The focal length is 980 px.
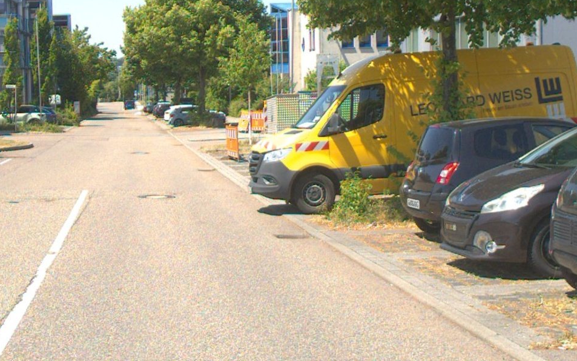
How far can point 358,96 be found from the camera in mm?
16583

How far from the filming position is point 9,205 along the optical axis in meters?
18.9

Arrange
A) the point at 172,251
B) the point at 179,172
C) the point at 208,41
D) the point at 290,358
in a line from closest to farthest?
the point at 290,358 < the point at 172,251 < the point at 179,172 < the point at 208,41

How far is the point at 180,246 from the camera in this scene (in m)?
12.9

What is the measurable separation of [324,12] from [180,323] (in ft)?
24.4

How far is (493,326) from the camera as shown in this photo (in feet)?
25.2

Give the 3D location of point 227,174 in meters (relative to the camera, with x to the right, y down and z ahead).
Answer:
(-1.68, -0.15, 26.80)

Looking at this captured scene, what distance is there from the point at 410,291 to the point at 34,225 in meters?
7.76

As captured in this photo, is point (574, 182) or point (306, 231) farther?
point (306, 231)

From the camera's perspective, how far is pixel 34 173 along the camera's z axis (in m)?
28.3

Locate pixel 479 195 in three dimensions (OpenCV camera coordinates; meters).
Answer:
(1.95, 0.15, 10.23)

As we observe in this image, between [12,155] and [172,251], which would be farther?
[12,155]

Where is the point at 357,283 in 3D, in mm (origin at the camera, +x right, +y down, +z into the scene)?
(682, 977, 9935)

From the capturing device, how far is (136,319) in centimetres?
808

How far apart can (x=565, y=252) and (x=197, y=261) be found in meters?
4.52

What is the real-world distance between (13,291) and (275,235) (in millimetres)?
5203

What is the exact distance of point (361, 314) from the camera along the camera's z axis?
8316 mm

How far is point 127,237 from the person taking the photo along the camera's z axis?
45.5 feet

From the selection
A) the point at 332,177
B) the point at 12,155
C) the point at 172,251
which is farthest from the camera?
the point at 12,155

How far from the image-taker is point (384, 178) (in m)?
16.8

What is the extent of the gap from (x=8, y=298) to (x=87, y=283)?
3.63 ft

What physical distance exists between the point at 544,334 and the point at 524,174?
2.89 metres

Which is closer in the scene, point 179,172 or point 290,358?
point 290,358
